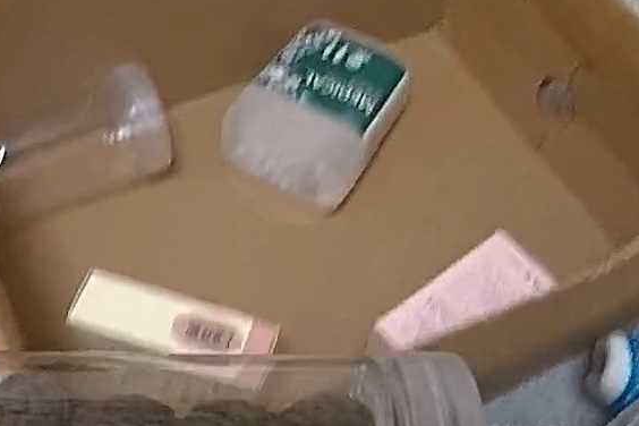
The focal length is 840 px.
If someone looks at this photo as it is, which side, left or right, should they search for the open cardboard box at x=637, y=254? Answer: Right.
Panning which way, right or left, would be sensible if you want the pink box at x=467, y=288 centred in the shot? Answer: Right.
